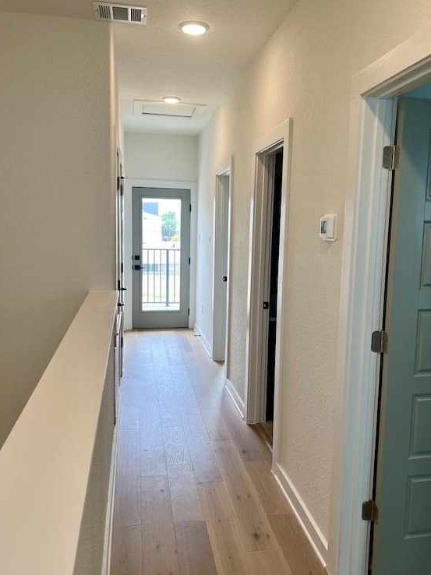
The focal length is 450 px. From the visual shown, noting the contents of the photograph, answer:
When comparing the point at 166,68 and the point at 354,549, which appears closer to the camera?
the point at 354,549

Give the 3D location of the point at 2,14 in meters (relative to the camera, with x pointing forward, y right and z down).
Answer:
(2.49, -1.21, -1.55)

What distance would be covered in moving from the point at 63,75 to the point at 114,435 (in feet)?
7.57

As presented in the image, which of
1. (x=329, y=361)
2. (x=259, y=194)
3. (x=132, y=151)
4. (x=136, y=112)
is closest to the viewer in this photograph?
(x=329, y=361)

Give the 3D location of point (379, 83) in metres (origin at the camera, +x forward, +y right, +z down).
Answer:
(1.56, 0.58, -0.72)

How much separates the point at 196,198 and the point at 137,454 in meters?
4.02

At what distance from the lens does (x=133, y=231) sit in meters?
6.13

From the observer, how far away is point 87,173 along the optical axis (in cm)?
272

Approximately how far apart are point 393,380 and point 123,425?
86.2 inches

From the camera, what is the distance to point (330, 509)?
1972mm

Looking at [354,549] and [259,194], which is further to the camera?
[259,194]

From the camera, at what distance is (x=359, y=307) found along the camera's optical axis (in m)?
1.78

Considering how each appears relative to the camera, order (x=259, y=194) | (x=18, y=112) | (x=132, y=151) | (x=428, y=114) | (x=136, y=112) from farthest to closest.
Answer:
1. (x=132, y=151)
2. (x=136, y=112)
3. (x=259, y=194)
4. (x=18, y=112)
5. (x=428, y=114)

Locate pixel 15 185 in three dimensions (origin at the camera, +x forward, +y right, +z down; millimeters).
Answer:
(2646, -1195, -608)

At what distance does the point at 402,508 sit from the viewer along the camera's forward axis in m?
1.90

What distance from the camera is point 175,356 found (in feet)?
16.8

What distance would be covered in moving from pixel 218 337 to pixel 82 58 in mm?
3182

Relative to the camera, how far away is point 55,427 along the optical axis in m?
1.07

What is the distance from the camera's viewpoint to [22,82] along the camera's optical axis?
258 cm

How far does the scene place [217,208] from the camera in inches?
191

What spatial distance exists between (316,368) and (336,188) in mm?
852

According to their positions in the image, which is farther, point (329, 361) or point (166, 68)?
point (166, 68)

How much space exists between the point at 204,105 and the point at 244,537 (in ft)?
12.5
